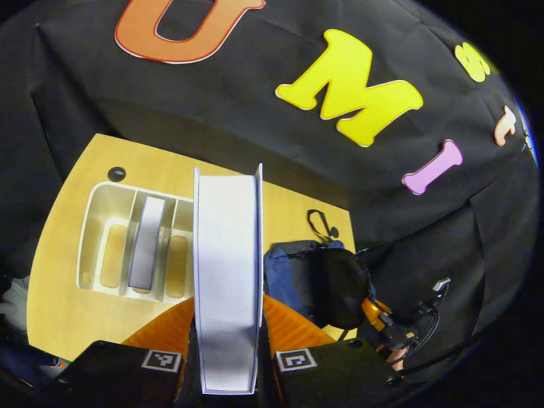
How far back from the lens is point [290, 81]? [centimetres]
Roughly 38.7 cm from the viewpoint.
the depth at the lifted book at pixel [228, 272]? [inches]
The depth is 4.4 in.
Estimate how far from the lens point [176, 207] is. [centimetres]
The depth is 38.2 cm.
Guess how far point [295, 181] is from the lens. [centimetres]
Roughly 76.9 cm.
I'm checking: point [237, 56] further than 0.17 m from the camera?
yes
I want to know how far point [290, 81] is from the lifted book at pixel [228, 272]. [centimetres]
My estimate is 44.6 cm.
